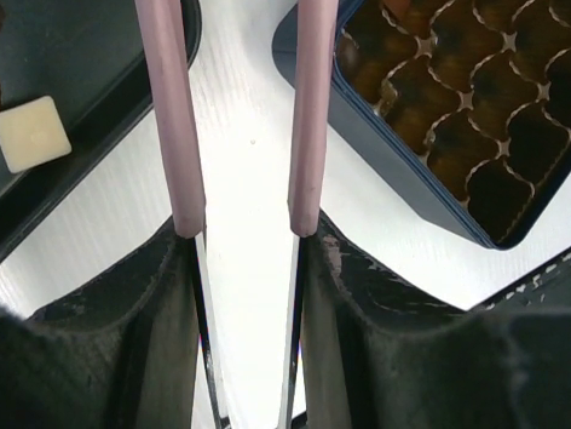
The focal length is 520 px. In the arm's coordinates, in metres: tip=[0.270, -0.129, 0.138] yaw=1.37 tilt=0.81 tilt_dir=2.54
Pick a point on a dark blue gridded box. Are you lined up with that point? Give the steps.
Dark blue gridded box: at (499, 22)
Spot straight below the gripper: (155, 141)
Error right in the image ≈ 0.187 m
Error up in the image ≈ 0.062 m
Image right, in the arm's axes = (cos(yaw), sin(yaw)) = (cos(1.37), sin(1.37)) = (0.199, 0.980)
Image up, in the arm's axes = (-sin(yaw), cos(yaw)) = (-0.980, 0.199)
Move = error right * image right + error up * image up = 0.187 * (0.199, 0.980) + 0.062 * (-0.980, 0.199) = (-0.024, 0.196) m
New position = tip + move = (0.270, -0.129) + (-0.024, 0.196) = (0.246, 0.067) m
Distance to move = sqrt((-0.024)^2 + 0.196^2) = 0.197 m
Lined up (within 0.02 m)? 0.197 >= 0.02, so no
